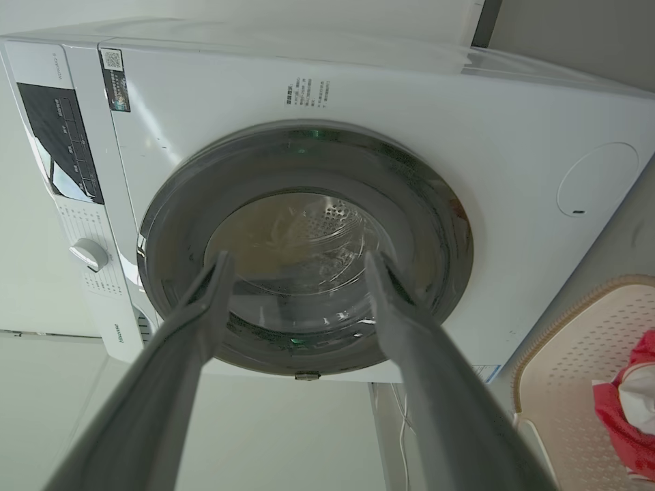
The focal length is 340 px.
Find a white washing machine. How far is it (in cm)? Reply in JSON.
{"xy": [299, 147], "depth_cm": 37.2}
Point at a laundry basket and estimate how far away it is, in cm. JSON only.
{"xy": [578, 355], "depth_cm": 46.5}
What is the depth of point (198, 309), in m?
0.088
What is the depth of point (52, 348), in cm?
161.6
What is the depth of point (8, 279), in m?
1.431
